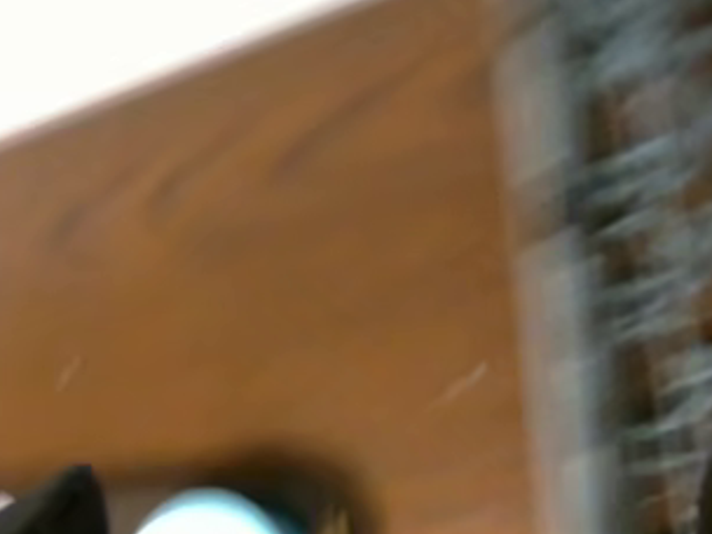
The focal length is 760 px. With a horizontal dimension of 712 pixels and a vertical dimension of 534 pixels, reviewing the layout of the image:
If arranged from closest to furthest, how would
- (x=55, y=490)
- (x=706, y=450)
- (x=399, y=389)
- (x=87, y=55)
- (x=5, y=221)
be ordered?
(x=55, y=490) → (x=706, y=450) → (x=399, y=389) → (x=87, y=55) → (x=5, y=221)

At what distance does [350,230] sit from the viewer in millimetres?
466

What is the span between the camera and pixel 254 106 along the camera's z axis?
52.6 cm

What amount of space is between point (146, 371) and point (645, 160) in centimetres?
34.0

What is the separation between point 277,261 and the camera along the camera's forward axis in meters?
0.49

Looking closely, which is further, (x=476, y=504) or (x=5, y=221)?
(x=5, y=221)

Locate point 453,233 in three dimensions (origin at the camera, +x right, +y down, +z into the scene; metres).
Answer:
(0.056, -0.020, 0.434)

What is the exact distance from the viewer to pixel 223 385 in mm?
482

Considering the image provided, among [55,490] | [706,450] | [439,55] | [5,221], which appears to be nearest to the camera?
[55,490]

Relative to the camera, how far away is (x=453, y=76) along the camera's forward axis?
457 mm

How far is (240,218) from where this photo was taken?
50.8cm

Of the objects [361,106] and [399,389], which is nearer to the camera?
[399,389]

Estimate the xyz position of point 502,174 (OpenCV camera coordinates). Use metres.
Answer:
(0.083, -0.053, 0.428)

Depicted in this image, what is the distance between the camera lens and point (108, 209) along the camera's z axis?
1.862ft

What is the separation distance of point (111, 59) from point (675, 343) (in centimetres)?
42.4

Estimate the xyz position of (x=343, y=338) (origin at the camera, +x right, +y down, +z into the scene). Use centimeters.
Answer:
(-0.7, 4.2, 45.1)

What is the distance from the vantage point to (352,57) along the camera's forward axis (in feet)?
1.63

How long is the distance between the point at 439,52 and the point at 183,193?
20.3 centimetres

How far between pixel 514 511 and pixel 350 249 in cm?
17.7

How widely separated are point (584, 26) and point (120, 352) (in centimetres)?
36.3

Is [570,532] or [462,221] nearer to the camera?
[570,532]

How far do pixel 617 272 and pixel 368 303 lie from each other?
14.6cm

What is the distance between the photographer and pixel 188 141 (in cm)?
54.6
